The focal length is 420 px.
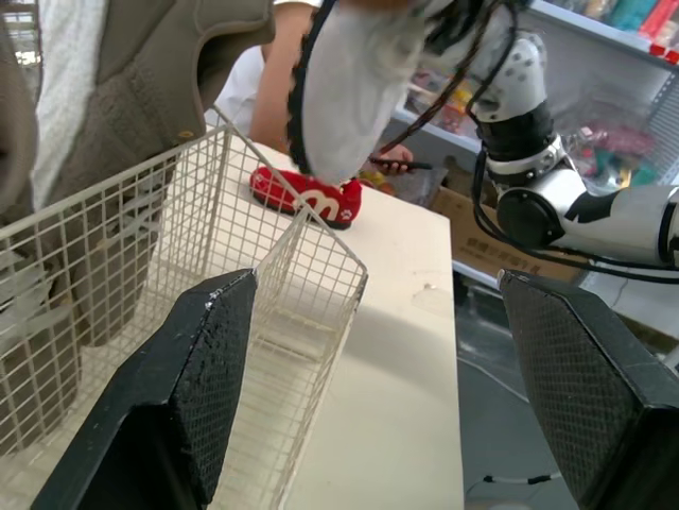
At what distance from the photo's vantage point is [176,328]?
0.067 m

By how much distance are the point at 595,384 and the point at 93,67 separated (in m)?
0.254

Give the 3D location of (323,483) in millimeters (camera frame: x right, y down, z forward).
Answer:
(-16, 169, 306)

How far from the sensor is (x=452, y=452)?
0.370 meters

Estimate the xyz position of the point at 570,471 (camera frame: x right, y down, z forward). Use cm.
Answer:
(3.9, 3.7, 7.1)

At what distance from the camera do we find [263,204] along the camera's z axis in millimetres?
595

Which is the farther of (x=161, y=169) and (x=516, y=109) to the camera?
(x=516, y=109)

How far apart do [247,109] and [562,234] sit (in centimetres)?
72.8

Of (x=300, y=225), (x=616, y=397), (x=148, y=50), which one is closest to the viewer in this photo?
(x=616, y=397)

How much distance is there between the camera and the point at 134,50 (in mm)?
207

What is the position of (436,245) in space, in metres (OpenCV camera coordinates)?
(0.150, -0.013, 0.683)

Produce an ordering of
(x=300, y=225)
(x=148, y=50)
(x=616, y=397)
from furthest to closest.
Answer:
(x=300, y=225), (x=148, y=50), (x=616, y=397)

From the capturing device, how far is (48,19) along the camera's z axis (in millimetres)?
211

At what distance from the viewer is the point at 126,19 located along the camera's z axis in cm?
20.4

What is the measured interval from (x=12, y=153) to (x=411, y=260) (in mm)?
528

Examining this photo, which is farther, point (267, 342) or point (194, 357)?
point (267, 342)

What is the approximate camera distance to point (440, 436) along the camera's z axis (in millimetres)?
381

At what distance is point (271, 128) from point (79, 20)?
26.89 inches

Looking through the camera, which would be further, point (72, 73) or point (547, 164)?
point (547, 164)

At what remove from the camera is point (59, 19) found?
209mm

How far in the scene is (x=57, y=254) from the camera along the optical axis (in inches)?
7.70

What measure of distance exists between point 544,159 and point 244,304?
369mm

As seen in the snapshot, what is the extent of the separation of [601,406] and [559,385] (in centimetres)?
1.1
